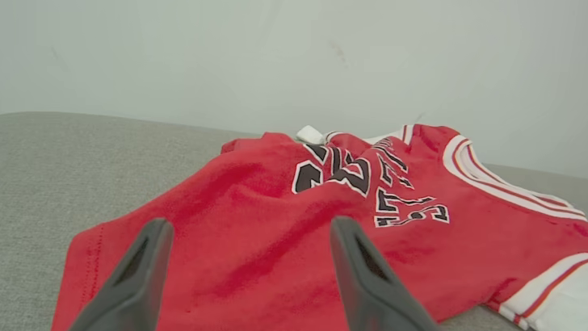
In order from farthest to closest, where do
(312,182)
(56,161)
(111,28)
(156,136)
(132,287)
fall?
(111,28) → (156,136) → (56,161) → (312,182) → (132,287)

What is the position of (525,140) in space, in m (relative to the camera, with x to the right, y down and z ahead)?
(0.406, -0.042, 0.754)

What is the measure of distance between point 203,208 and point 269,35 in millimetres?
441

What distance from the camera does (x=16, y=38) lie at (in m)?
0.565

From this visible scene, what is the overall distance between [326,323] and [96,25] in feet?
1.853

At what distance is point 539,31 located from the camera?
0.673 metres

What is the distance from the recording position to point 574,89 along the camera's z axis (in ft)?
2.369

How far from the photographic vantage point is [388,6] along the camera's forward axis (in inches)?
24.71

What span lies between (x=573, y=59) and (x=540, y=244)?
1.667 feet

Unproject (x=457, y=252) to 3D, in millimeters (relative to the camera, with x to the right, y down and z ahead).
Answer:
(114, 61, 288)

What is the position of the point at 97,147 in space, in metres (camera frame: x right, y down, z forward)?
(-0.190, -0.019, 0.364)

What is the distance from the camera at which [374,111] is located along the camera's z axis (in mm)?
694

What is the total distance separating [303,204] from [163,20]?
460mm

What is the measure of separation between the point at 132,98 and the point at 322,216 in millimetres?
484

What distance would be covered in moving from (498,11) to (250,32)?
37.6 cm

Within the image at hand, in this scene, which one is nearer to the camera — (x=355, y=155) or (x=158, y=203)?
(x=158, y=203)

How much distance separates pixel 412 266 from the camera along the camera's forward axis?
10.60 inches

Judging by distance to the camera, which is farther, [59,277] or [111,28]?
[111,28]

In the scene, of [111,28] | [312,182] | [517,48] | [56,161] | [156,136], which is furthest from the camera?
[517,48]

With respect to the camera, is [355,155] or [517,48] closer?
[355,155]

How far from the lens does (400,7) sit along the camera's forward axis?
63.0 cm

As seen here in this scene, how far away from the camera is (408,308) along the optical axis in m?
0.074

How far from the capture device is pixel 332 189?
0.271 metres
